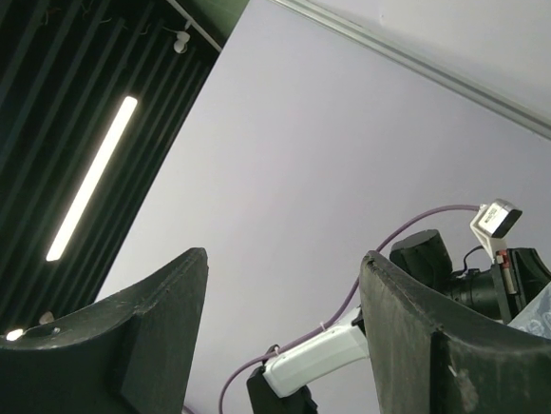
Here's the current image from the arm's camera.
1. How far is the point at [37, 147] beyond the point at [477, 82] as seen from the camera?
[a] 0.57 meters
[b] 1.24 meters
[b]
2. So how much further back is the point at [44, 239] than the point at [427, 23], then?
[a] 1.82 meters
[b] 3.27 meters
[c] 10.57 meters
[d] 5.88 meters
[a]
3. Tell me how far into the scene the point at [123, 70] sits, measured from the camera.
[a] 2.39 meters
[b] 1.20 meters
[a]
4. Find out if the point at [363, 69] is farther than 1.9 meters from the camera
[a] No
[b] Yes
[a]
5. I'd like to know the distance between the point at [44, 239] and the point at [363, 69].
[a] 1.19 meters
[b] 4.66 meters
[c] 2.35 meters
[c]
6. how far away is the point at [33, 167] from the camera in this shot
[a] 0.51 meters
[b] 0.25 meters
[c] 2.24 meters
[d] 1.07 meters
[c]
7. Checking: how far is the point at [33, 167] from the point at [477, 82]?
[a] 1.01 meters
[b] 2.22 meters
[b]
8. how far apart the point at [123, 70] and the point at [427, 23]
[a] 2.06 meters
[b] 0.62 meters
[c] 3.76 meters
[d] 1.13 meters
[a]
